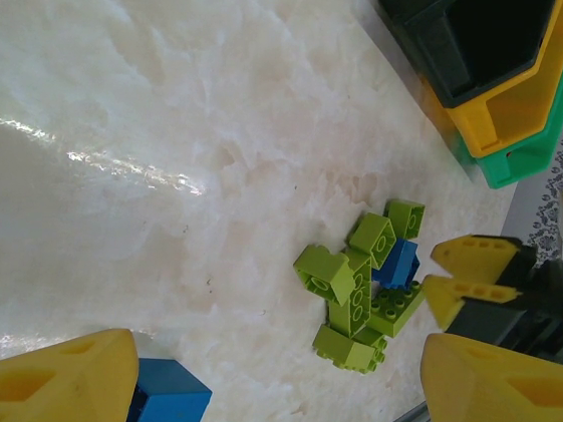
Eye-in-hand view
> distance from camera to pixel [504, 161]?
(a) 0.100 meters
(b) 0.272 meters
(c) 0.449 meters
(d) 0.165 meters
(c) 0.449 meters
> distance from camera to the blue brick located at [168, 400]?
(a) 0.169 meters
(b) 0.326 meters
(a) 0.169 meters
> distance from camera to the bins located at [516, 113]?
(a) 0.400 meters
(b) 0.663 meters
(a) 0.400 meters
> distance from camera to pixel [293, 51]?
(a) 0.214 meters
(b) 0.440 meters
(a) 0.214 meters
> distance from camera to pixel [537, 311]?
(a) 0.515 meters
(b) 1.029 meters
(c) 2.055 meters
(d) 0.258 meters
(d) 0.258 meters
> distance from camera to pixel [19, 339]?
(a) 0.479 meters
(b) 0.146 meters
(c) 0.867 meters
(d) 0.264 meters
(b) 0.146 meters
